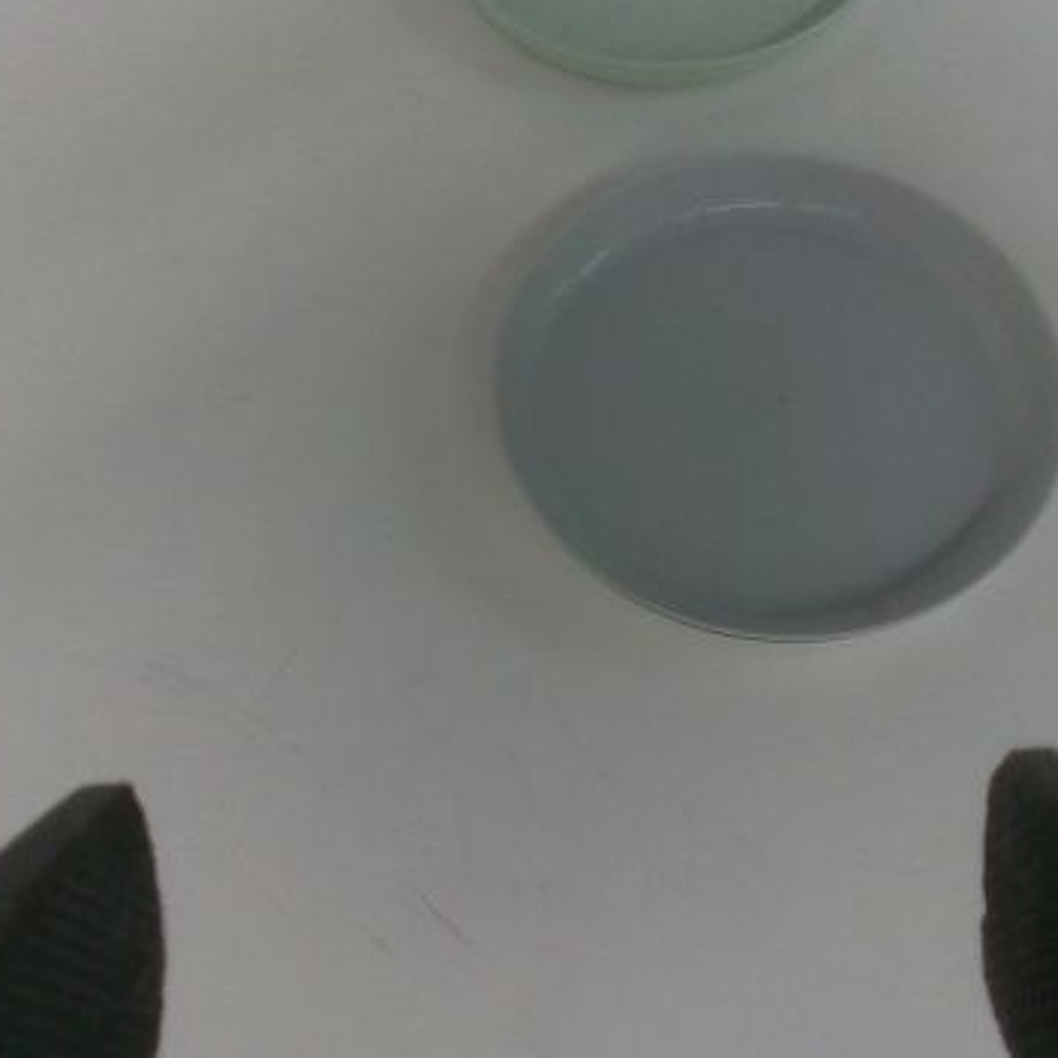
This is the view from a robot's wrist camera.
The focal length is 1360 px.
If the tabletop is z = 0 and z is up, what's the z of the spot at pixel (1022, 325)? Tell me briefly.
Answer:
It's 15 millimetres up.
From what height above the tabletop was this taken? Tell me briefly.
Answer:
It's 393 millimetres up.
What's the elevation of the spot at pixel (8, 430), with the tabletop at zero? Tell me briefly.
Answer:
It's 0 millimetres up.
